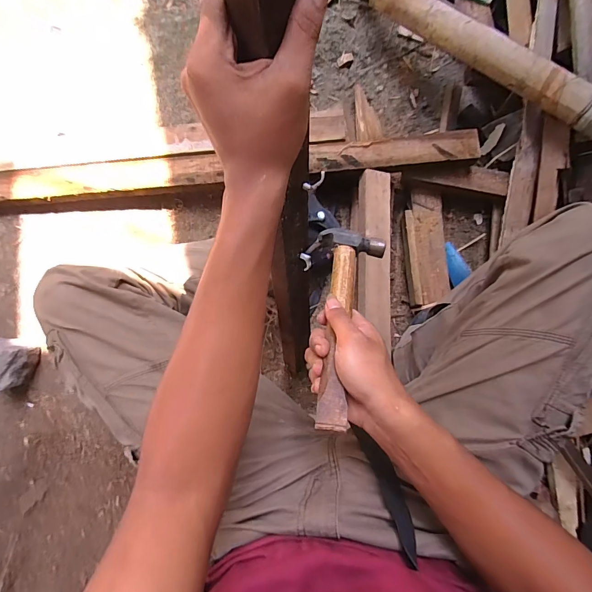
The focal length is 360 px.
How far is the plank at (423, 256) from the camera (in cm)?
78.8
